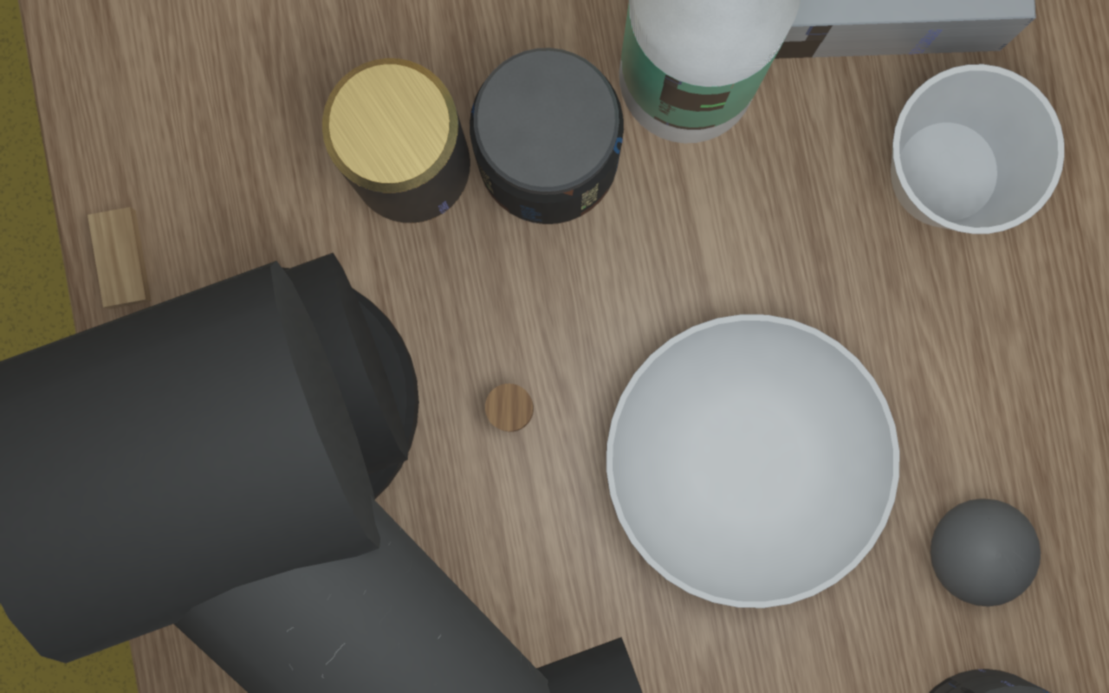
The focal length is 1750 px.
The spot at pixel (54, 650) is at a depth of 594 millimetres.
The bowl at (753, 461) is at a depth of 954 millimetres.
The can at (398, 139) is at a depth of 846 millimetres.
